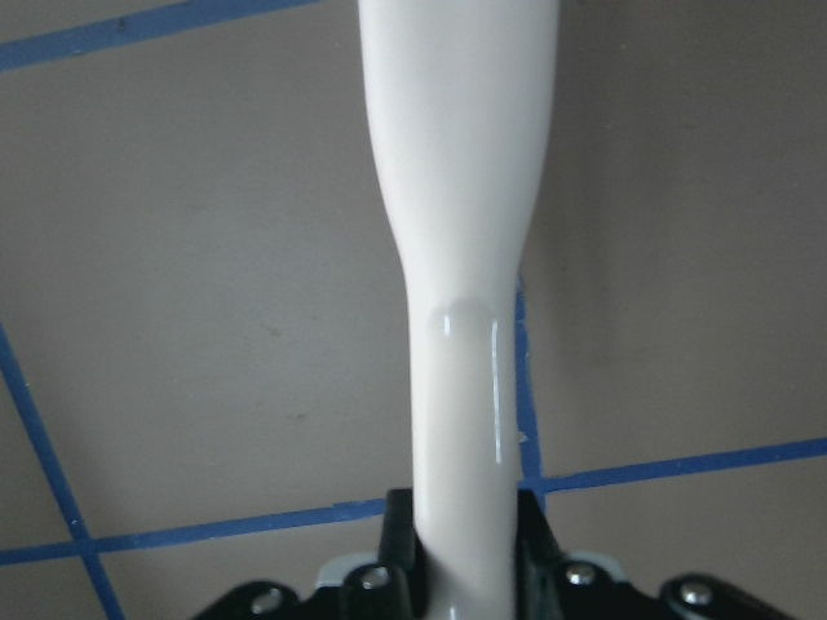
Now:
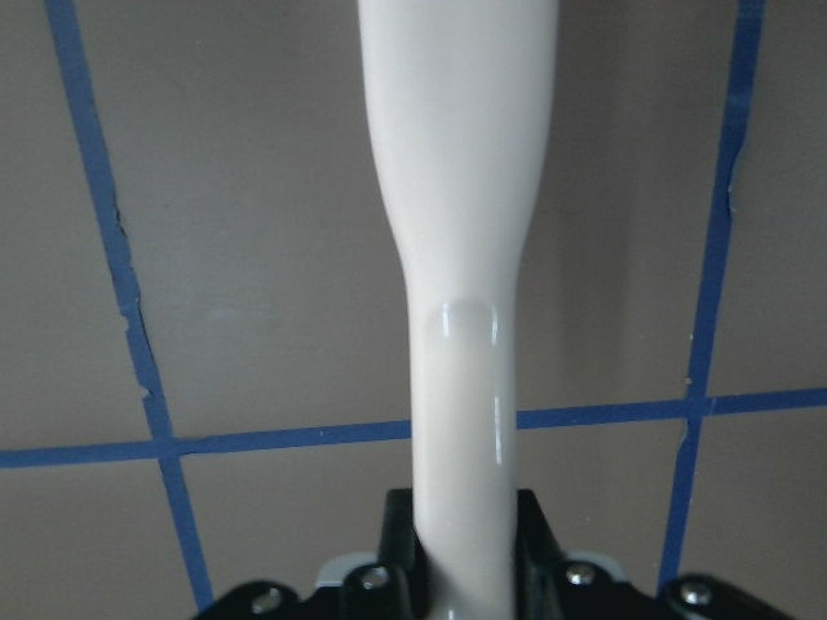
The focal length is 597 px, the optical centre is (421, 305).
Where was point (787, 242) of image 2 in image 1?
out of view
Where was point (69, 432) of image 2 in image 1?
hidden
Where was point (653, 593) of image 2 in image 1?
on the gripper
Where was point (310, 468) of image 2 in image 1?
[653, 500]
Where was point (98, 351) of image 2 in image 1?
hidden
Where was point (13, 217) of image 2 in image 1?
hidden
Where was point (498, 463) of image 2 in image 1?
moved
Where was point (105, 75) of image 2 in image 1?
hidden
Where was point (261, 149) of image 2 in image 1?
[641, 212]
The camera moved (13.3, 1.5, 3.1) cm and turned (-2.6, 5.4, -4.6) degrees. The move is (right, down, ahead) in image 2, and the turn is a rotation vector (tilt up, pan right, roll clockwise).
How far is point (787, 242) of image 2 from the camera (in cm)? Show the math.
Match in image 1: out of view, so can't triangulate
Depth by eye ≈ 25.0 cm
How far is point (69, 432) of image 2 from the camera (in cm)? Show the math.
Match in image 1: hidden, so can't triangulate
Depth by eye ≈ 26.8 cm
